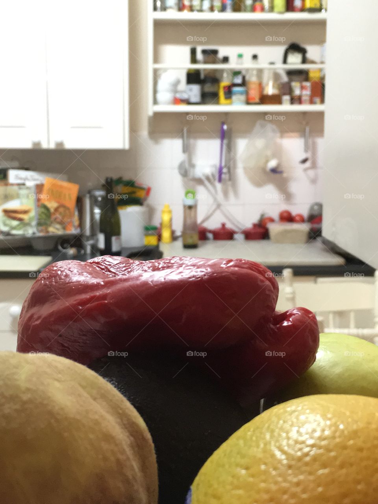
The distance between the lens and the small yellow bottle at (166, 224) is 10.9 ft.
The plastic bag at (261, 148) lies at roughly 11.0 ft from the camera.
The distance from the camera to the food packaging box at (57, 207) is 10.0 ft.
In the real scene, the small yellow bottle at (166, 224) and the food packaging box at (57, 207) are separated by 1.7 ft, point to point.
